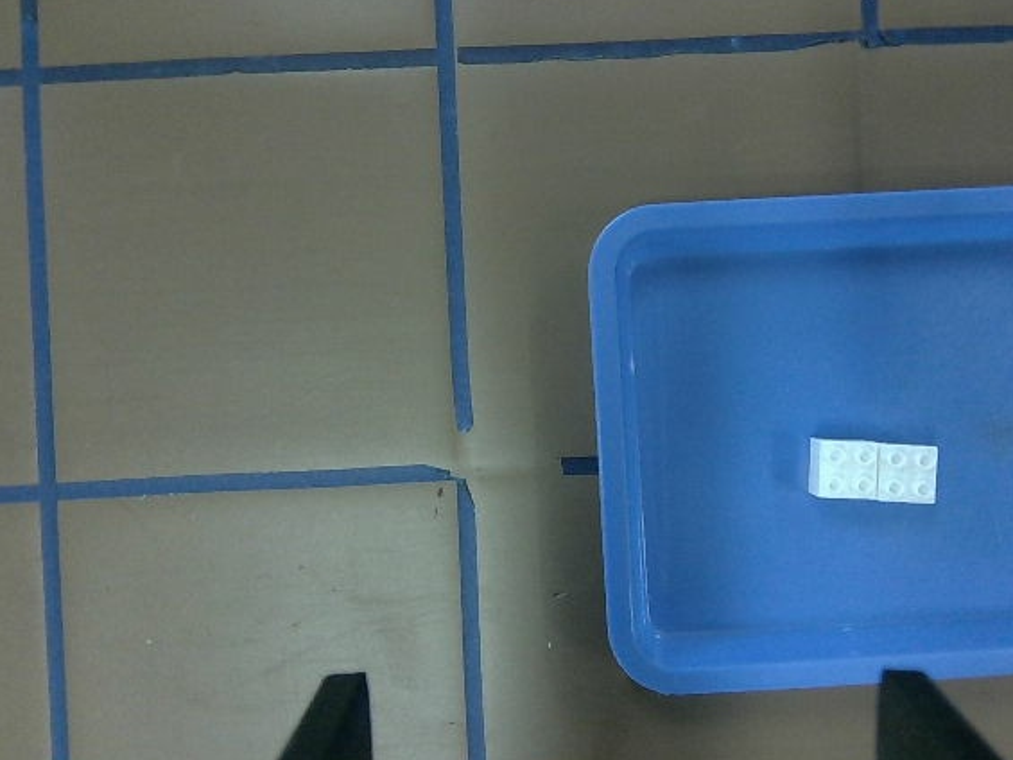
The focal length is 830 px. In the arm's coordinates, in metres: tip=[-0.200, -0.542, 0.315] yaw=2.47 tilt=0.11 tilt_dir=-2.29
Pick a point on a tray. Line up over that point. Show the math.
Tray: at (605, 468)
Going straight down, the gripper lands at: (583, 483)
Error right in the picture ≈ 0.011 m
Error up in the picture ≈ 0.012 m
Picture right, in the arm's axes = (cos(yaw), sin(yaw)) = (cos(2.47), sin(2.47)) = (-0.783, 0.622)
Picture up, in the arm's axes = (-sin(yaw), cos(yaw)) = (-0.622, -0.783)
Move = error right × picture right + error up × picture up = 0.011 × (-0.783, 0.622) + 0.012 × (-0.622, -0.783) = (-0.016, -0.003) m
New position = tip + move = (-0.200, -0.542) + (-0.016, -0.003) = (-0.216, -0.545) m
Distance to move = √((-0.016)² + (-0.003)²) = 0.016 m
Lined up already (within 0.02 m)? 0.016 < 0.02, so yes
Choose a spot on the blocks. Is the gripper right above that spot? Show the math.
Blocks: at (874, 468)
Going straight down, the gripper lands at: (583, 483)
Error right in the picture ≈ 0.161 m
Error up in the picture ≈ 0.009 m
Picture right, in the arm's axes = (cos(yaw), sin(yaw)) = (cos(2.47), sin(2.47)) = (-0.783, 0.622)
Picture up, in the arm's axes = (-sin(yaw), cos(yaw)) = (-0.622, -0.783)
Move = error right × picture right + error up × picture up = 0.161 × (-0.783, 0.622) + 0.009 × (-0.622, -0.783) = (-0.132, 0.093) m
New position = tip + move = (-0.200, -0.542) + (-0.132, 0.093) = (-0.332, -0.449) m
Distance to move = √((-0.132)² + 0.093²) = 0.161 m
Lined up (within 0.02 m)? 0.161 ≥ 0.02, so no
